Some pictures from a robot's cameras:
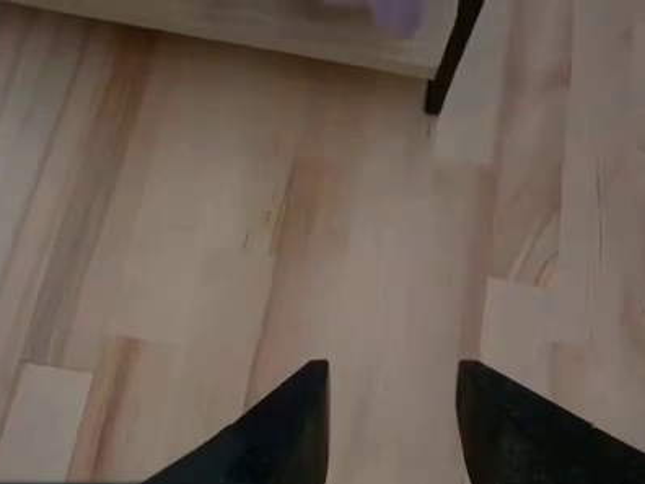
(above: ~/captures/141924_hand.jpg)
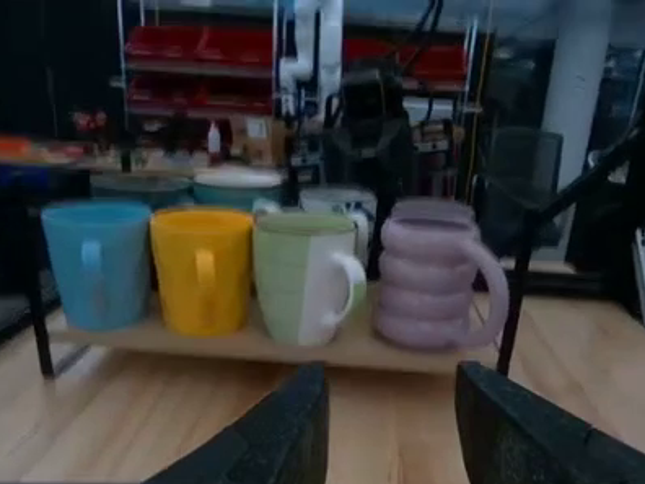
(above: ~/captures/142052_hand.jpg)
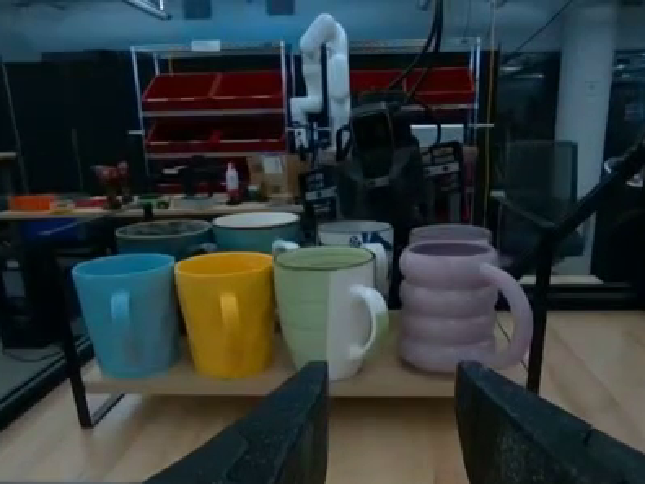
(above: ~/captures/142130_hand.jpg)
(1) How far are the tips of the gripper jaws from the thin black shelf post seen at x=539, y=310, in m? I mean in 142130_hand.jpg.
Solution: 0.345 m.
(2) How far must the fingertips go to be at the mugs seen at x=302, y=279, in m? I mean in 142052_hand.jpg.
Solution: 0.311 m.
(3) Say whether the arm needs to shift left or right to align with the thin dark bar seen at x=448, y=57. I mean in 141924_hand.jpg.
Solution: Right.
